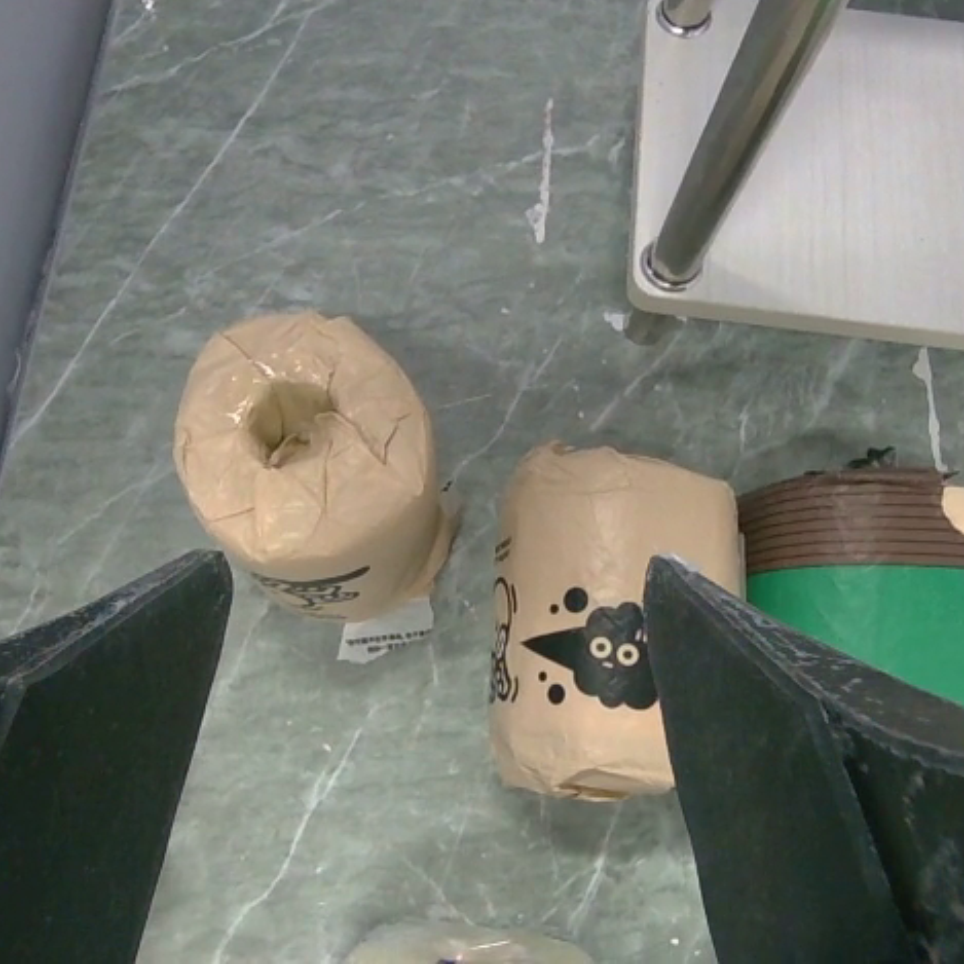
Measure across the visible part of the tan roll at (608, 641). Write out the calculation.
True size ~ 13.6 cm
Endpoints: (587, 799), (634, 457)
Size in the image = sqrt((634 - 587)**2 + (799 - 457)**2) = 345 px
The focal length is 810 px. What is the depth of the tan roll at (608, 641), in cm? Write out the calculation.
Depth = focal length * true size / size in the image = 810 * 13.6 / 345 = 31.9 cm
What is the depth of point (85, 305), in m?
0.450
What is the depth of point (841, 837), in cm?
7.8
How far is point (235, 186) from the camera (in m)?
0.476
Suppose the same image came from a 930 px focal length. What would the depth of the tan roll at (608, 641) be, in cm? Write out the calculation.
Depth = focal length * true size / size in the image = 930 * 13.6 / 345 = 36.7 cm
